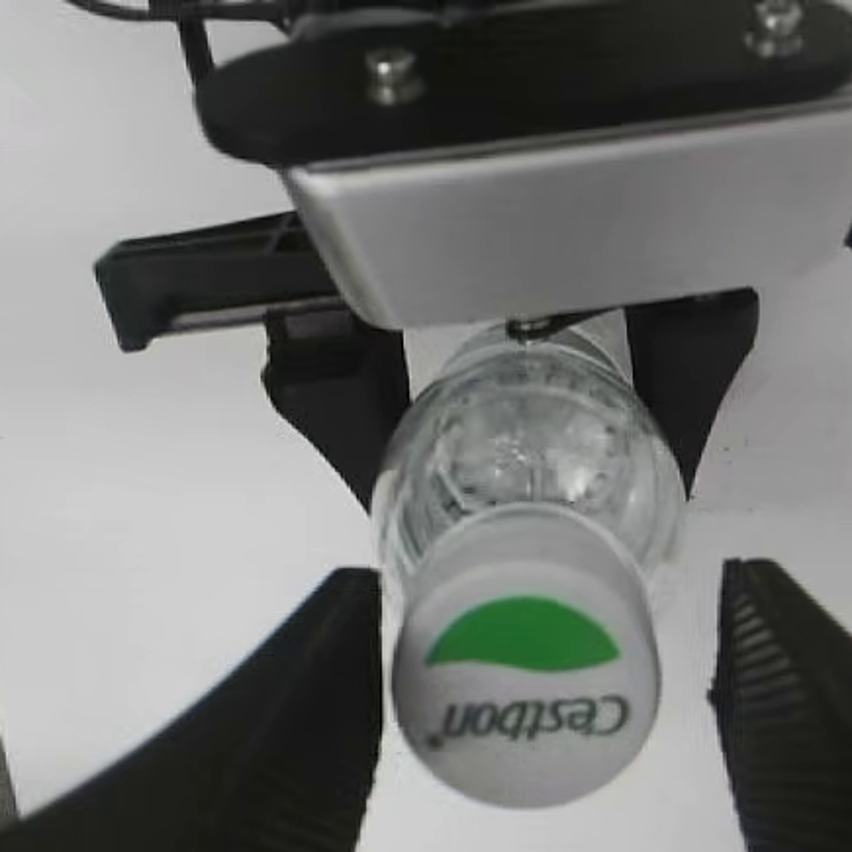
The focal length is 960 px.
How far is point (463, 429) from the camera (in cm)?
16.1
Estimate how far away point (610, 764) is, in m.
0.111
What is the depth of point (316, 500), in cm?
28.2
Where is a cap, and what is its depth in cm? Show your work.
Pixel: (521, 676)
Edge pixels: (526, 504), (526, 805)
Span in the image = 805 - 504 = 301 px
Physical span ≈ 3.6 cm
Depth = focal length · physical span / span in the image = 960 · 3.6 / 301 = 11.5 cm
